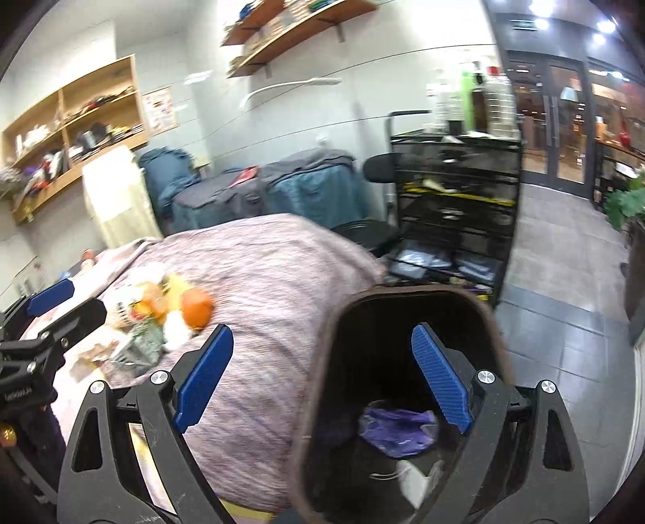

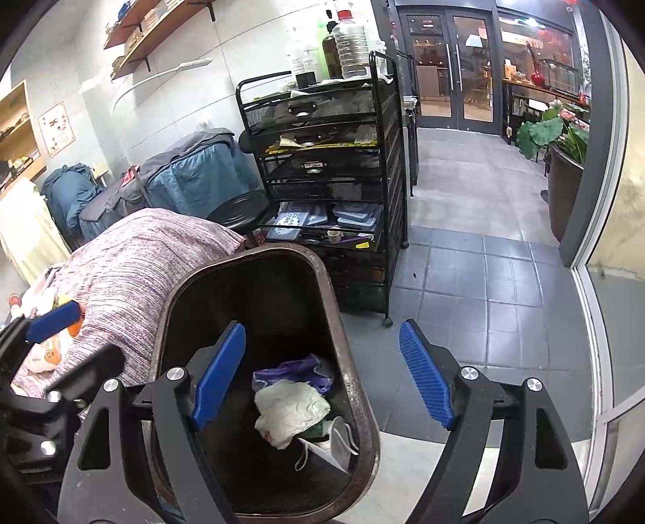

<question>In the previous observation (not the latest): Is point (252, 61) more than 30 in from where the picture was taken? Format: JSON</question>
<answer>{"value": true}</answer>
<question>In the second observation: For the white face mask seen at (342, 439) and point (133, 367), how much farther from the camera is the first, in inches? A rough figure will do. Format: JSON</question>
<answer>{"value_in": 5}</answer>
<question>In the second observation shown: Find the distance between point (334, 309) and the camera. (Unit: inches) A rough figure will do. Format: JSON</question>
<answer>{"value_in": 9}</answer>
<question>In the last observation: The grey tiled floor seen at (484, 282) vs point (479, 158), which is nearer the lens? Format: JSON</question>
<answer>{"value": "grey tiled floor seen at (484, 282)"}</answer>
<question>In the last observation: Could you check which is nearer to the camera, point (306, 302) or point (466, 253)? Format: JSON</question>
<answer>{"value": "point (306, 302)"}</answer>
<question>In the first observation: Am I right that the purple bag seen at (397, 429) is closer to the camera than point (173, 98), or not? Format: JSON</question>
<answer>{"value": true}</answer>
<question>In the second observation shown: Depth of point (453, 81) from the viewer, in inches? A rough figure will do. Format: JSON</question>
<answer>{"value_in": 102}</answer>
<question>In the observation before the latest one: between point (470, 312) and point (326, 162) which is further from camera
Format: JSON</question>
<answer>{"value": "point (326, 162)"}</answer>
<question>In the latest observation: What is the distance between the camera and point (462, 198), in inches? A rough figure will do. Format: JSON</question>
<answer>{"value_in": 64}</answer>
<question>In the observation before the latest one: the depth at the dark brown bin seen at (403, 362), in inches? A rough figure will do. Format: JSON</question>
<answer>{"value_in": 15}</answer>
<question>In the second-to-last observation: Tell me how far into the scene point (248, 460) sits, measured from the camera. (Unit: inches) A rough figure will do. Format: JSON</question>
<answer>{"value_in": 6}</answer>
